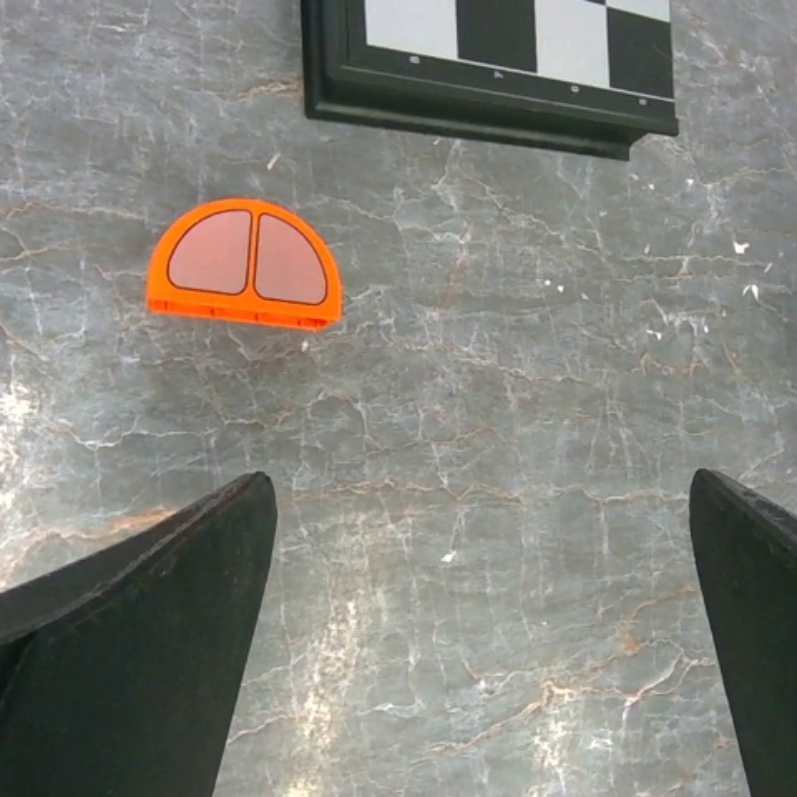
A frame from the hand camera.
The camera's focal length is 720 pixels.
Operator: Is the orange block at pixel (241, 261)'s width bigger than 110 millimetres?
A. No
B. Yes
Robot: A
